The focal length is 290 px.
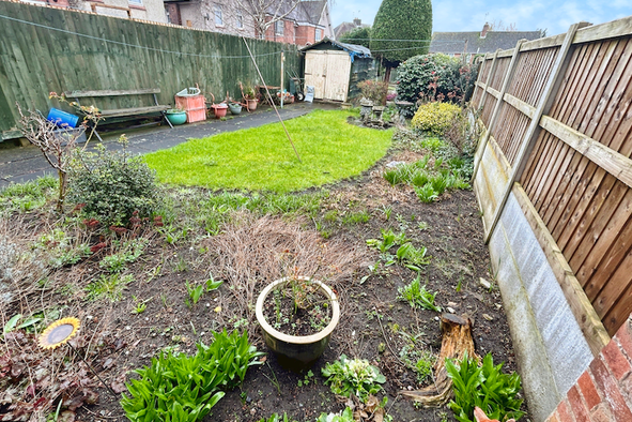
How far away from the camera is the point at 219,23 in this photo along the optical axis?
64.6 feet

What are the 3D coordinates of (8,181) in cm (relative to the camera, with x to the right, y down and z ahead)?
(-455, -44, 419)

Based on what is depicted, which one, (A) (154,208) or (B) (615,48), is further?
(A) (154,208)

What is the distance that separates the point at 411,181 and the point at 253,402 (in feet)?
12.5

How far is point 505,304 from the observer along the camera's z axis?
256cm

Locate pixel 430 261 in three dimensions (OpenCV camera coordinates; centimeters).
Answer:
(118, 52, 309)

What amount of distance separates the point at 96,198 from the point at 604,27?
4.33 meters

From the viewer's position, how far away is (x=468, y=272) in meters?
2.98

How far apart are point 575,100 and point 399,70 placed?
9464mm

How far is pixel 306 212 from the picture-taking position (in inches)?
152

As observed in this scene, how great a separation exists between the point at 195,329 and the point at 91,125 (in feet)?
22.4

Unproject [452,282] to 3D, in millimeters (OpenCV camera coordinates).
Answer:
(1302, 674, 2855)

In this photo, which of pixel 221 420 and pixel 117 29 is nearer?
pixel 221 420

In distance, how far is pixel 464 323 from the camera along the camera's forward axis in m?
2.15

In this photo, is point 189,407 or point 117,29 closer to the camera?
point 189,407

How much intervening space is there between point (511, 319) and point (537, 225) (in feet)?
2.48

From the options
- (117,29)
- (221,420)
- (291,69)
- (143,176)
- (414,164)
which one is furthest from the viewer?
(291,69)

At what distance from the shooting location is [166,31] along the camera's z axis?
7717mm

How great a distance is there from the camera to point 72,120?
5676 millimetres

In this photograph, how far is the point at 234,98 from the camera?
10262 mm

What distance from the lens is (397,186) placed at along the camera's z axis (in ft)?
15.2

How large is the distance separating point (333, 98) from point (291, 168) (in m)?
8.53

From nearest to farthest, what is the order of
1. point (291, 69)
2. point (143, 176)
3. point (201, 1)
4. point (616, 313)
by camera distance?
point (616, 313), point (143, 176), point (291, 69), point (201, 1)
